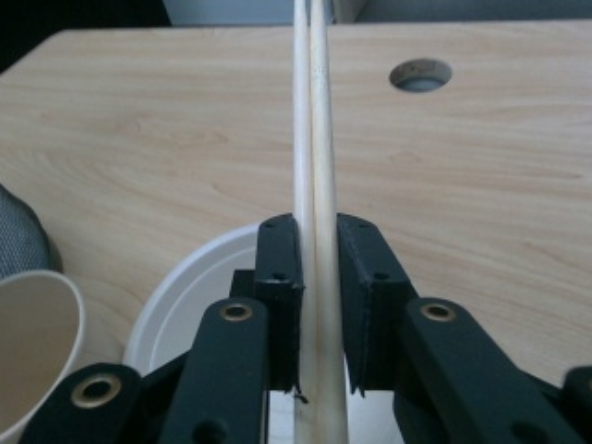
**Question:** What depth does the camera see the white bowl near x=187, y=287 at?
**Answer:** 20.3cm

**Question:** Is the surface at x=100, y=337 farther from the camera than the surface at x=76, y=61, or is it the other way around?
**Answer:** the surface at x=76, y=61

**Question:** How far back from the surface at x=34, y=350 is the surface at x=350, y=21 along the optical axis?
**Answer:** 140.7cm

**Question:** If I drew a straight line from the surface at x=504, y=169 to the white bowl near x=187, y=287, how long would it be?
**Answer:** 20.8cm

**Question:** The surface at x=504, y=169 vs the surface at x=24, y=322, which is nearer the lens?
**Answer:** the surface at x=24, y=322

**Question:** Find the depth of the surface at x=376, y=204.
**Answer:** 26.5cm

